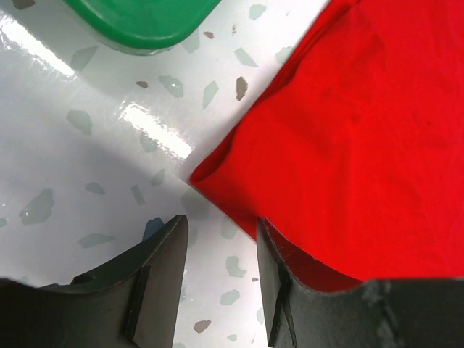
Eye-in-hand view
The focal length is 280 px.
Please report the left/right offset of the red cloth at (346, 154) from the gripper. Give it in inches. right by 3
Robot self-check: advance 2 inches in gripper direction; still short of the red cloth? (yes/no) Yes
